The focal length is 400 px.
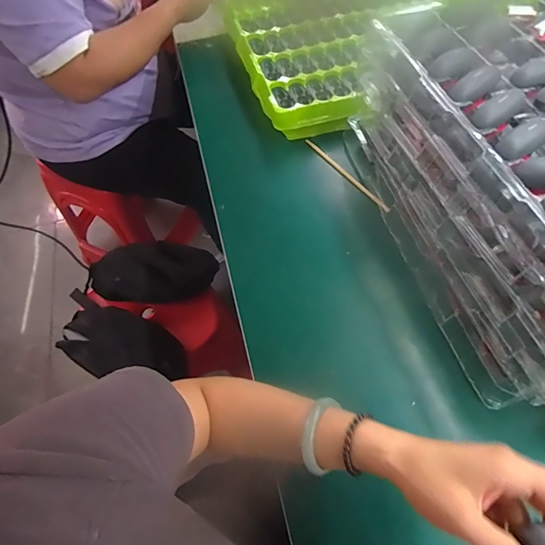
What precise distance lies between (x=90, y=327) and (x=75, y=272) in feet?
2.46

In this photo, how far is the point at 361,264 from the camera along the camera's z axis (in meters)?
0.56

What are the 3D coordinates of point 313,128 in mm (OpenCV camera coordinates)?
(66, -233, 644)

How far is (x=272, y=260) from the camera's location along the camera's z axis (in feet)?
1.79

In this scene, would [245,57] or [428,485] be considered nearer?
[428,485]

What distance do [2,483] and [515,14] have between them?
662mm

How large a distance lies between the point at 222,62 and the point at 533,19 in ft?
1.69

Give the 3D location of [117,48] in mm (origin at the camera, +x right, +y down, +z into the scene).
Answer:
(-269, -389, 689)

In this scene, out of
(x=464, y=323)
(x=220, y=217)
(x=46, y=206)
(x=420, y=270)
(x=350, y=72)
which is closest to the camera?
(x=464, y=323)

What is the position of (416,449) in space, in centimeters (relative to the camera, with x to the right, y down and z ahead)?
(10.6, 13.1, 29.4)

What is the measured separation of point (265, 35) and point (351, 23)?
0.514 feet

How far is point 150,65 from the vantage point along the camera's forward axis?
871mm

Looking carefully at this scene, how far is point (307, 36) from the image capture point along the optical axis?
27.99 inches

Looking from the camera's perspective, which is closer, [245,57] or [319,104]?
[319,104]

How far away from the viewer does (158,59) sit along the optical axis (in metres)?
0.92

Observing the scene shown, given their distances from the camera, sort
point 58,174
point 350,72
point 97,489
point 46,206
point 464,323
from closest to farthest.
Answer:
point 97,489, point 464,323, point 350,72, point 58,174, point 46,206

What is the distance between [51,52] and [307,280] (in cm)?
56.7

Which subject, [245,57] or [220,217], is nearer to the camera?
[220,217]

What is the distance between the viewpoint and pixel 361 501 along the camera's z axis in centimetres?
39.0

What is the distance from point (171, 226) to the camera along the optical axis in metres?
1.28

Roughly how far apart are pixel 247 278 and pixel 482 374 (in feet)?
0.98

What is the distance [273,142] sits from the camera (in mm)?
670

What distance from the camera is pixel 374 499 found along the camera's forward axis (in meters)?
0.39
